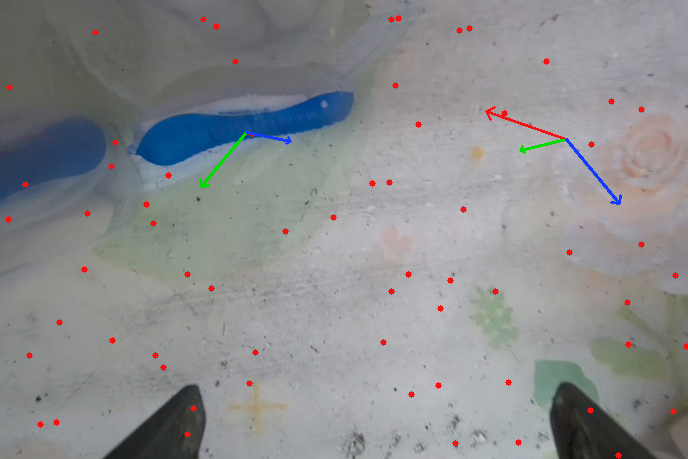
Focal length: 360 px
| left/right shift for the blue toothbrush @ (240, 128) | Left 66 mm. |
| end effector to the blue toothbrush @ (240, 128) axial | 104 mm. |
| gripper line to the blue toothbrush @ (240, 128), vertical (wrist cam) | Up 40 mm. |
